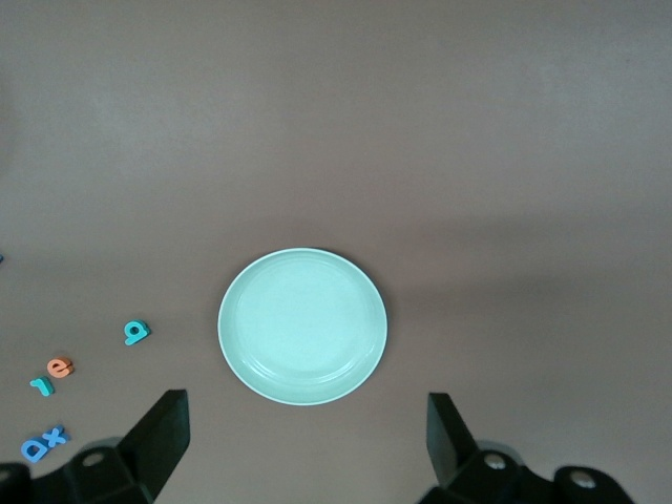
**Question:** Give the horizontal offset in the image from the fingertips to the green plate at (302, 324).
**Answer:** 1 in left.

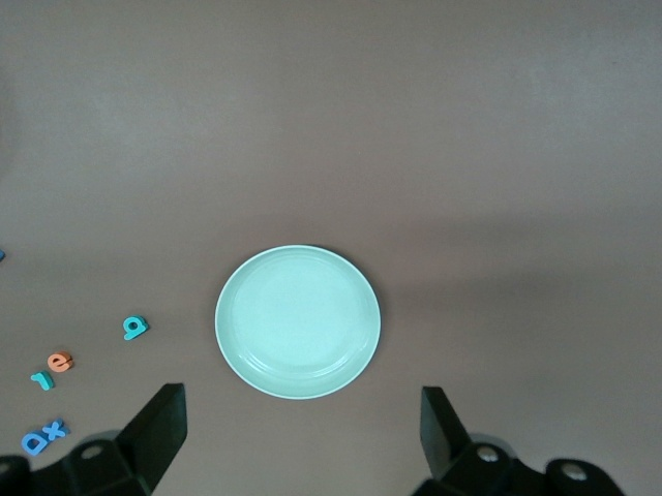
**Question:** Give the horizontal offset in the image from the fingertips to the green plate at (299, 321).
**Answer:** 1 in left.

